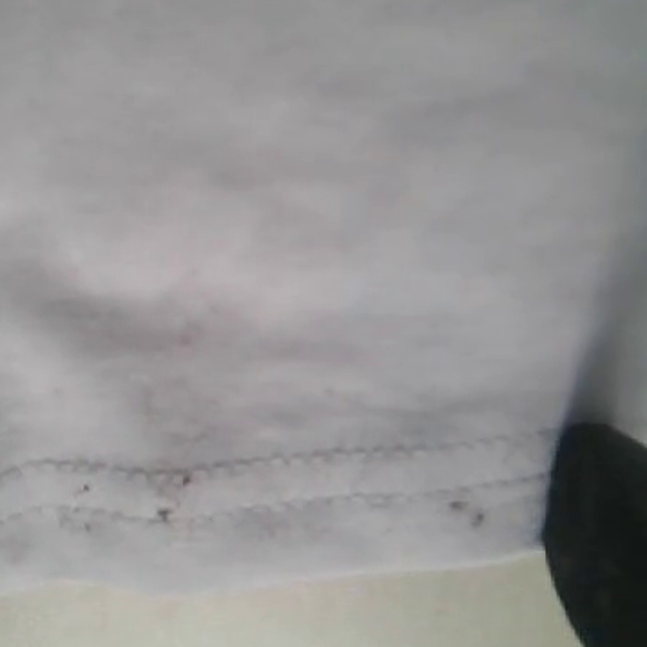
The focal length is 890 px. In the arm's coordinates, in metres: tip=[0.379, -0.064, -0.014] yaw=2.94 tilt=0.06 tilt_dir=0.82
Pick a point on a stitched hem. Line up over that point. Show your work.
Stitched hem: at (198, 506)
Spot straight below the gripper: (206, 484)
Gap right in the picture: about 0.000 m
Gap up in the picture: about -0.003 m
Picture right, in the arm's axes = (cos(yaw), sin(yaw)) = (cos(2.94), sin(2.94)) = (-0.980, 0.200)
Picture up, in the arm's axes = (-sin(yaw), cos(yaw)) = (-0.200, -0.980)
Move = gap right * picture right + gap up * picture up = 0.000 * (-0.980, 0.200) + (-0.003) * (-0.200, -0.980) = (0.001, 0.003) m
Goal = tip + move = (0.379, -0.064) + (0.001, 0.003) = (0.380, -0.061) m
Length of the move = sqrt(0.001^2 + 0.003^2) = 0.003 m
Lined up to begin with (within 0.02 m)? 0.003 < 0.02, so yes
